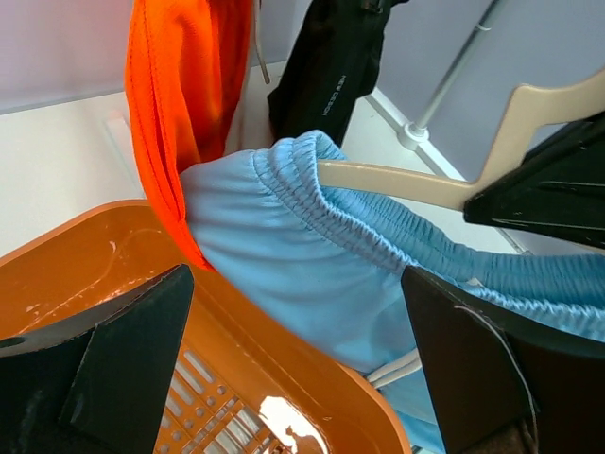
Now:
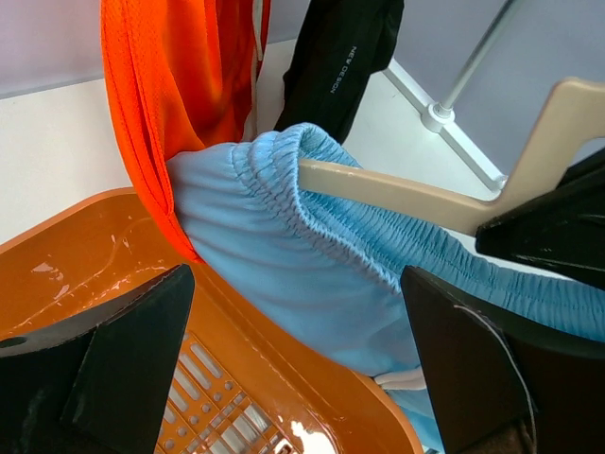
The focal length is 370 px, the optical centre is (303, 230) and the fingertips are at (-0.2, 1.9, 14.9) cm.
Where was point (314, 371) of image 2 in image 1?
[305, 371]
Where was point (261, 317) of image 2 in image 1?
[262, 318]
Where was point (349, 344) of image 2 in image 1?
[350, 336]
